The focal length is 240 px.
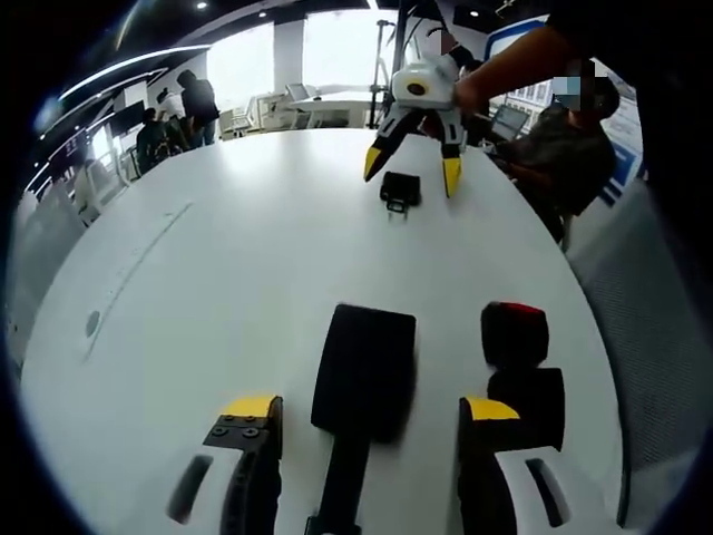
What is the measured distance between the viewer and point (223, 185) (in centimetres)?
29.6

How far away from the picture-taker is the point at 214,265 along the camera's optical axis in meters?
0.19

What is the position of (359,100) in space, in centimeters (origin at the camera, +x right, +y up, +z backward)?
(-5.6, 147.2, -148.5)

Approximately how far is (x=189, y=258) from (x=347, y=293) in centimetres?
17.0

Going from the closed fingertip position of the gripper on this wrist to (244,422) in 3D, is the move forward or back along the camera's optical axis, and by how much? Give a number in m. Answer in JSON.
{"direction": "back", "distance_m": 0.044}

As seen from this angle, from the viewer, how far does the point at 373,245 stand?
0.706 ft

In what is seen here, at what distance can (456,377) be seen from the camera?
139 millimetres

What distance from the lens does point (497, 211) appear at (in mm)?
286

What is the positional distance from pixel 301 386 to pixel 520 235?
11.63 inches

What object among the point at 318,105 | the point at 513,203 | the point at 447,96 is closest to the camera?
the point at 447,96

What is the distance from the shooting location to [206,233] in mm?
217

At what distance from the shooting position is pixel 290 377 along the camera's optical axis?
133 millimetres

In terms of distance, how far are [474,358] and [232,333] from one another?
0.17 metres

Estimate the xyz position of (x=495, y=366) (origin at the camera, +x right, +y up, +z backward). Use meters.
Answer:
(0.091, -0.058, -0.142)

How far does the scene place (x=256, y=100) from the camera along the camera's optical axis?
281.6 centimetres

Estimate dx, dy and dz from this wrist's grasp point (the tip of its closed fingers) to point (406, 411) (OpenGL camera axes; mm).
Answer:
(20, -18, -9)

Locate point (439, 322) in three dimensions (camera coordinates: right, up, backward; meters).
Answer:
(0.054, -0.029, -0.166)

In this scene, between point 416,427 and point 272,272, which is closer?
point 416,427

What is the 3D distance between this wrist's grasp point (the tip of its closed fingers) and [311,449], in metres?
0.05

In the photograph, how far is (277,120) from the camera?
302.2cm

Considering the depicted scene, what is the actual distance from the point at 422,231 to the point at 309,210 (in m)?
0.13

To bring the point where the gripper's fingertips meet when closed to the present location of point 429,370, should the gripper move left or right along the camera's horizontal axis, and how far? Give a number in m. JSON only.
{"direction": "right", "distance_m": 0.037}

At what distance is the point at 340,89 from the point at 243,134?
1825 millimetres

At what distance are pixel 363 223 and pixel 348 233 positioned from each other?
0.02 m

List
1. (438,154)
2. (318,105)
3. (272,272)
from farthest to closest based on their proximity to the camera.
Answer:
1. (318,105)
2. (438,154)
3. (272,272)

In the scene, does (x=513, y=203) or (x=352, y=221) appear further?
(x=513, y=203)

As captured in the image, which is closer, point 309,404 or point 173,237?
point 309,404
